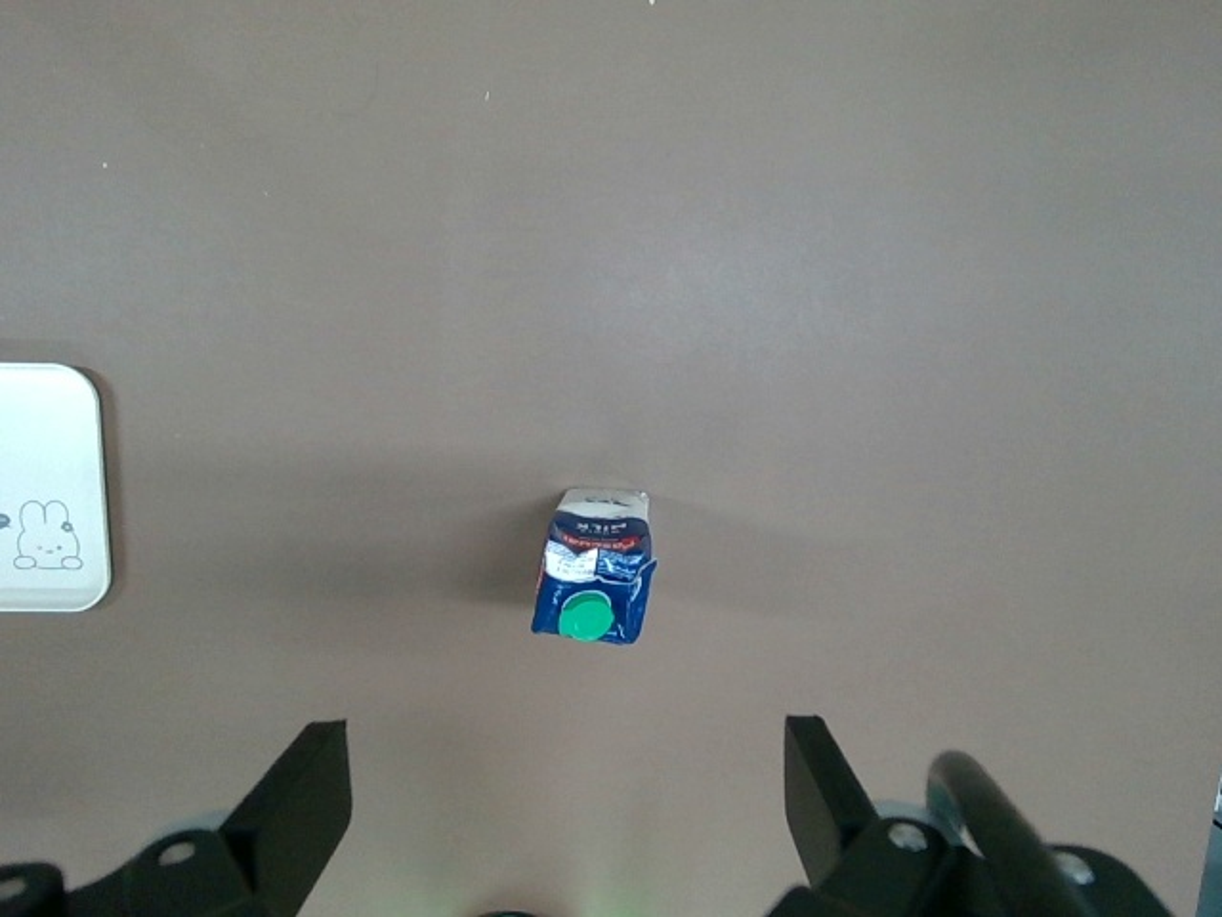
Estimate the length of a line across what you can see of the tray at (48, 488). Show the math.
True span ≈ 22.3 cm
Edges: (56, 363), (56, 612)
Apparent span = 612 − 363 = 249 px
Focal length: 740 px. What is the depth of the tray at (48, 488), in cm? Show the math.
Distance from the camera = focal length × true span ÷ apparent span = 740 × 22.3 ÷ 249 = 66.3 cm
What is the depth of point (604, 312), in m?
0.641
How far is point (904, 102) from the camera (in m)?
0.622
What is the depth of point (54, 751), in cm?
68.4
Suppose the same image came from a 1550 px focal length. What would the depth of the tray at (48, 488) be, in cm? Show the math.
Distance from the camera = focal length × true span ÷ apparent span = 1550 × 22.3 ÷ 249 = 138.8 cm
